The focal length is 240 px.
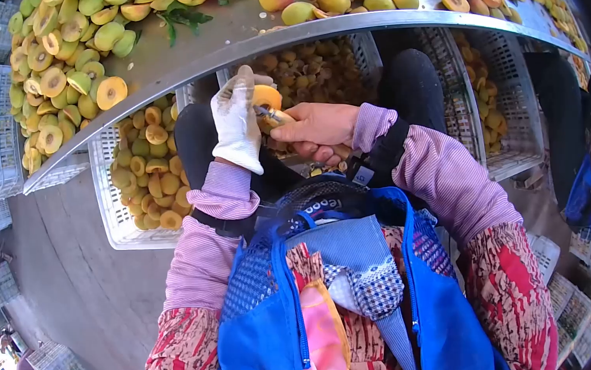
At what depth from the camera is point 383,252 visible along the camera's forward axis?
186 mm

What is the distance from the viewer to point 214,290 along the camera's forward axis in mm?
258

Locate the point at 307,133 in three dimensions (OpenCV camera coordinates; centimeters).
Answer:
(1.5, -5.9, 27.3)

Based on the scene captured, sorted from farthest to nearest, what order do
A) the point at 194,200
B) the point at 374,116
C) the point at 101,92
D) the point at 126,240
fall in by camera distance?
the point at 126,240
the point at 101,92
the point at 194,200
the point at 374,116

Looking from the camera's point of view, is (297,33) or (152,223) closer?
(297,33)

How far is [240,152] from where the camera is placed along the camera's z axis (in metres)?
0.28

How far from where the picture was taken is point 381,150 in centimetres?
25.9

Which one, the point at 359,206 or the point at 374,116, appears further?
the point at 359,206

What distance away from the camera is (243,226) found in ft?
0.99

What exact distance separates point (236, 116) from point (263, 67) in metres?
0.32

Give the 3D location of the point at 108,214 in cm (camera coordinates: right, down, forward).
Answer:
(-56.3, 8.5, 56.0)

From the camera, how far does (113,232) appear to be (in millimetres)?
565

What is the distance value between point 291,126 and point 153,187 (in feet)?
1.72

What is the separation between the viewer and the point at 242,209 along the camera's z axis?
0.29 metres

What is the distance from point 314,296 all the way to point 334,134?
17.6 centimetres

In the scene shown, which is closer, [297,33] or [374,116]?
[374,116]

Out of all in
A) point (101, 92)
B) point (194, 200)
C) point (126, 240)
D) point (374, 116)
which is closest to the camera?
point (374, 116)

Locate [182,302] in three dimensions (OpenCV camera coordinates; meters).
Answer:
(-0.126, 0.135, 0.227)

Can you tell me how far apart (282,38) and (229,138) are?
0.528ft

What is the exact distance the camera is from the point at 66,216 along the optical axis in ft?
2.83

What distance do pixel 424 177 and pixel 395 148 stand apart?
0.05 m

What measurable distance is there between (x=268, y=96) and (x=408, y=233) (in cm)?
22.9

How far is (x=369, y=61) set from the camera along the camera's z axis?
1.583 feet
